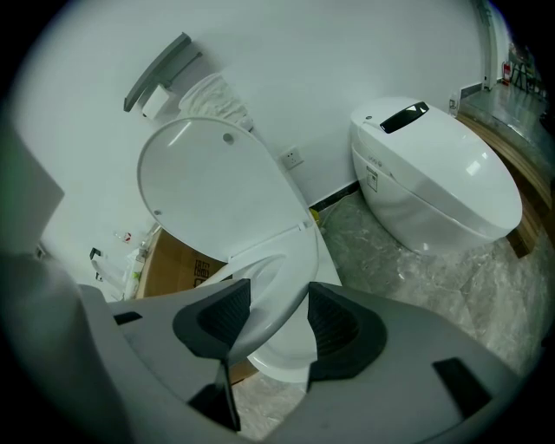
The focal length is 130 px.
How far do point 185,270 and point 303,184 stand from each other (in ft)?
2.28

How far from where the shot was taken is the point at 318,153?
56.6cm

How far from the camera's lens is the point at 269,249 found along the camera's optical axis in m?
0.39

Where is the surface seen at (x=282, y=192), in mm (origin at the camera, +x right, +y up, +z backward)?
(7, 56, -289)

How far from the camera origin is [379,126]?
298 mm

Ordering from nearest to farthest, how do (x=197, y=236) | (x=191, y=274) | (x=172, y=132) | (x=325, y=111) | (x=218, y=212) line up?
(x=172, y=132) → (x=218, y=212) → (x=197, y=236) → (x=325, y=111) → (x=191, y=274)

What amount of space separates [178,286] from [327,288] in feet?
1.89

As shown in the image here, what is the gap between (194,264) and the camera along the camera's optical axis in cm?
51.8

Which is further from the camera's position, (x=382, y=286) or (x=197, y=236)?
(x=382, y=286)

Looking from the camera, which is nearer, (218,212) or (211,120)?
(211,120)

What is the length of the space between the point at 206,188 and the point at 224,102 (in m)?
0.17

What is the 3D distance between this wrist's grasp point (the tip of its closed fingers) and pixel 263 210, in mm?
226

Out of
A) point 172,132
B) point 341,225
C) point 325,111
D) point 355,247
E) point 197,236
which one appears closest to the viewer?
point 172,132

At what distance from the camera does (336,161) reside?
0.61 m

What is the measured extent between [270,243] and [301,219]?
0.394 ft

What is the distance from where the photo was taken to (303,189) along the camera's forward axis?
70.4 cm

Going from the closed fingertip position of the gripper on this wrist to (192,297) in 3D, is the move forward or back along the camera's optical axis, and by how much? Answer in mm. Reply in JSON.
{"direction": "back", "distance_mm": 49}

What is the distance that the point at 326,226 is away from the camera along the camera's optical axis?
0.79 meters

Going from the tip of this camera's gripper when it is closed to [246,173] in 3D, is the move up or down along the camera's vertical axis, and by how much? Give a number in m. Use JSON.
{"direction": "up", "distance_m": 0.140}

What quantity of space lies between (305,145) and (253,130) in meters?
0.38

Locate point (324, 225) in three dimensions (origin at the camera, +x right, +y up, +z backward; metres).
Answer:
(0.287, -0.043, -0.802)

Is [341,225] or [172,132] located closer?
[172,132]

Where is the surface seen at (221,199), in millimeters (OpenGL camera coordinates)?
(-129, 43, -279)

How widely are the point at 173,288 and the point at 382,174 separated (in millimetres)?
842

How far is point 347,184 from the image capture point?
73.9 cm

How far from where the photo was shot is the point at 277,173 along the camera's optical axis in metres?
0.26

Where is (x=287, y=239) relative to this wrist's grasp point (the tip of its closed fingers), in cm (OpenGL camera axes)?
(3.1, -0.9, -26.9)
